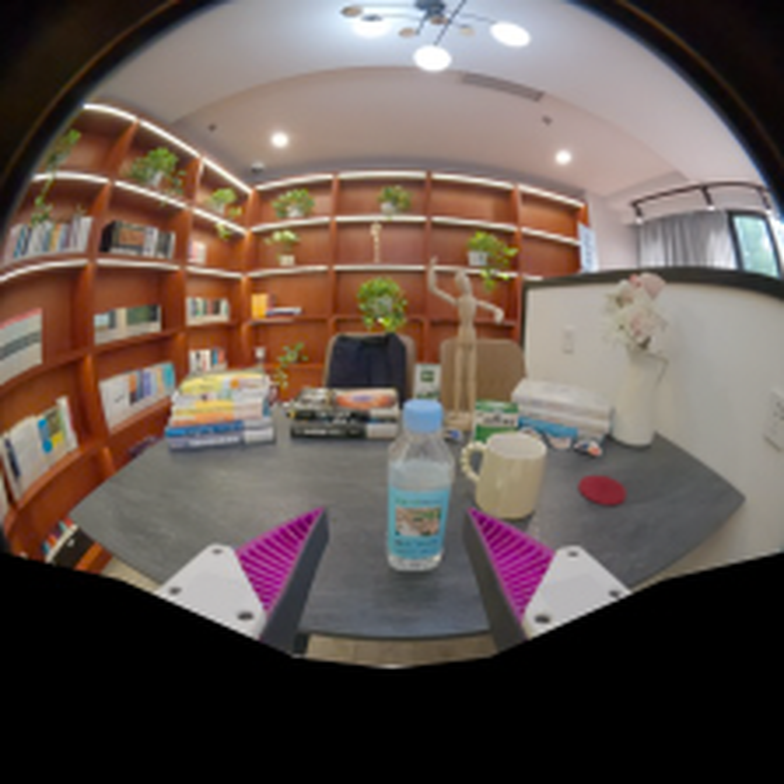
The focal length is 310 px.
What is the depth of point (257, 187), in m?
2.149
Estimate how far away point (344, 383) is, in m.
1.224
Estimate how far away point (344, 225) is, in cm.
237.3
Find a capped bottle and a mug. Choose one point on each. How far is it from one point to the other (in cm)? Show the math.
Capped bottle: pixel (418, 488), depth: about 22.4 cm
Mug: pixel (512, 474), depth: about 32.4 cm
Difference in the image plane: about 12.0 cm
Depth difference = 32.4 - 22.4 = 10.0 cm
Straight-line distance = sqrt(difference in the image plane^2 + depth difference^2) = sqrt(12.0^2 + 10.0^2) = 15.6 cm
